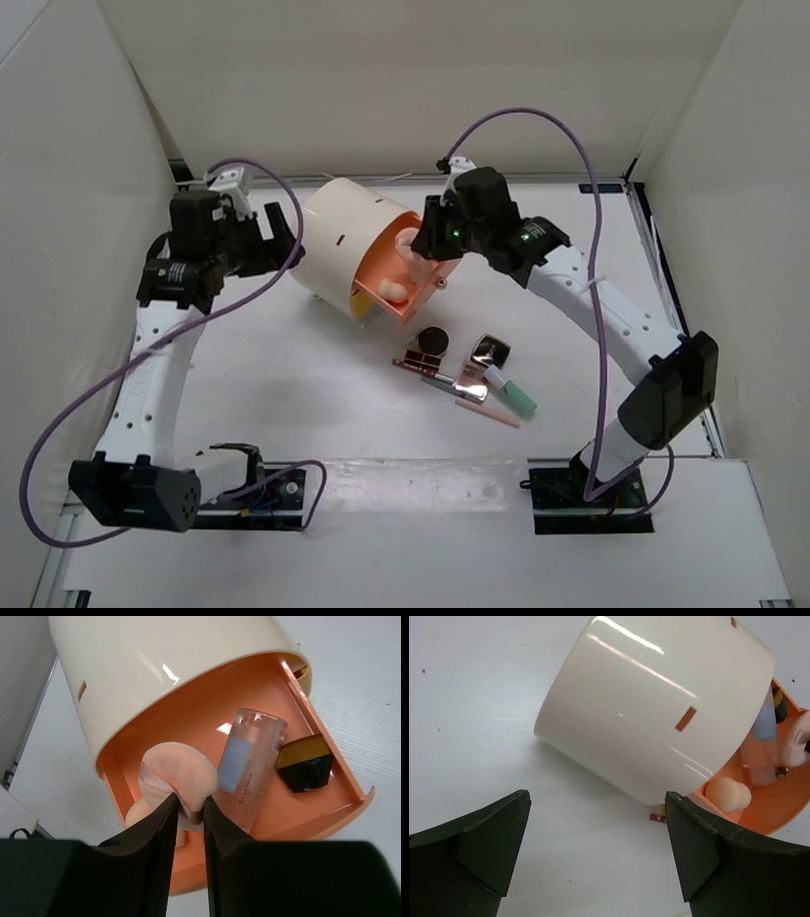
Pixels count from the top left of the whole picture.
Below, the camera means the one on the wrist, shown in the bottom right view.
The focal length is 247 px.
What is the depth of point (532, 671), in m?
0.403
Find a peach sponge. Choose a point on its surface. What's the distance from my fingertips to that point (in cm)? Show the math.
Where the fingertips would meet: pixel (595, 796), depth ≈ 14.9 cm
Peach sponge: pixel (727, 796), depth ≈ 26.4 cm
Ahead = object depth − fingertip depth = 26.4 − 14.9 = 11.5 cm
Right of the fingertips ≈ 13.8 cm
Down from the fingertips ≈ 1.3 cm
Distance = √(ahead² + right² + down²) = √(11.5² + 13.8² + 1.3²) = 18.0 cm
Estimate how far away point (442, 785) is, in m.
0.354
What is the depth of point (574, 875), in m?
0.410
